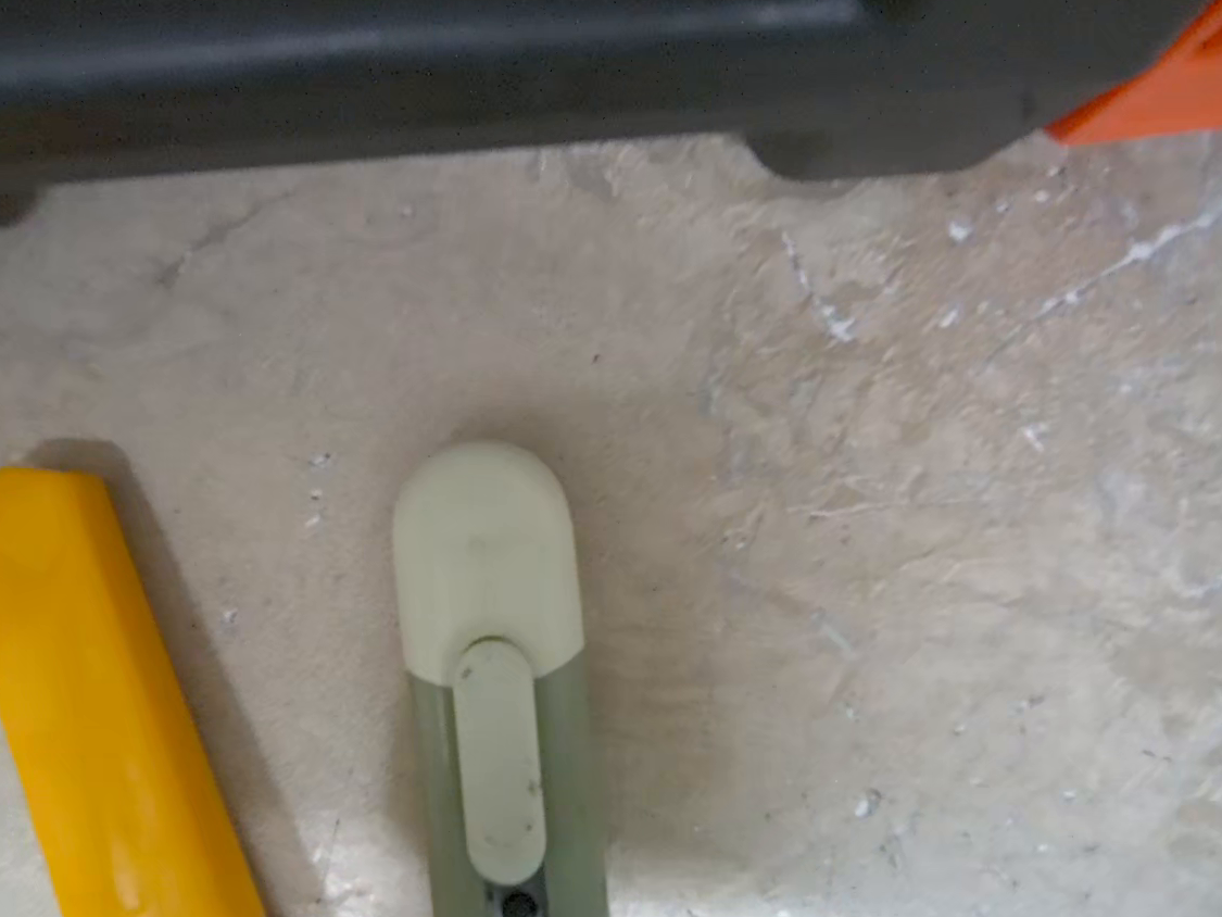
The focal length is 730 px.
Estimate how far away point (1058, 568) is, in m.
0.117
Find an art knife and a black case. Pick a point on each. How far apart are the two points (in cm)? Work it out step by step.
Art knife: at (500, 730), depth: about 10.5 cm
Black case: at (319, 52), depth: about 6.9 cm
Gap across the image: about 6.9 cm
Depth gap = 10.5 - 6.9 = 3.6 cm
Straight-line distance = sqrt(gap across the image^2 + depth gap^2) = sqrt(6.9^2 + 3.6^2) = 7.8 cm
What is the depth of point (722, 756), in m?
0.120
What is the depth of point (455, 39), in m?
0.069
